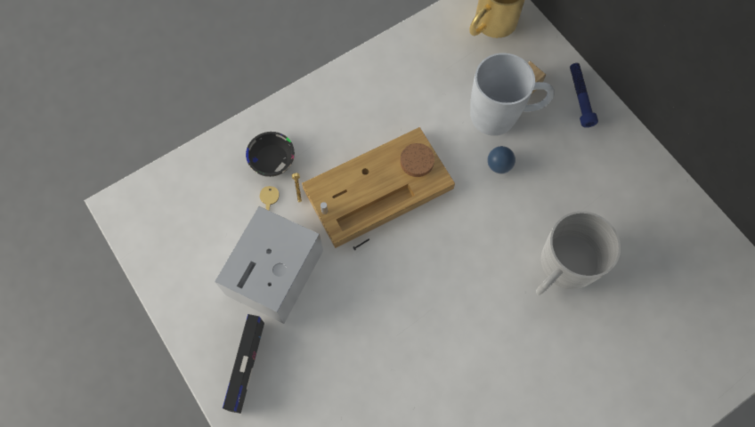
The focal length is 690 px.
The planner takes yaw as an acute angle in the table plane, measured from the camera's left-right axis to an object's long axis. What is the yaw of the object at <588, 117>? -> 83°
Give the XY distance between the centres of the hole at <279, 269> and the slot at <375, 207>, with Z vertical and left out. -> 16.1 centimeters
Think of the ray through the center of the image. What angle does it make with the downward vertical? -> 21°
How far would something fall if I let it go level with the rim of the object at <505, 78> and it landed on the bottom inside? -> 10.1 centimeters
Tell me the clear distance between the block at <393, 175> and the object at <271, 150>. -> 3.1 centimeters
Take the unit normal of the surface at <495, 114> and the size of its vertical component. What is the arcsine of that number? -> 2°
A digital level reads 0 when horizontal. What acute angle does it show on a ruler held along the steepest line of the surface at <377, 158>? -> 0°
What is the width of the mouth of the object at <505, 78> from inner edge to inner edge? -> 7.6 centimeters
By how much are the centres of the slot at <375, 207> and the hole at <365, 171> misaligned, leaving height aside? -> 5.6 centimeters
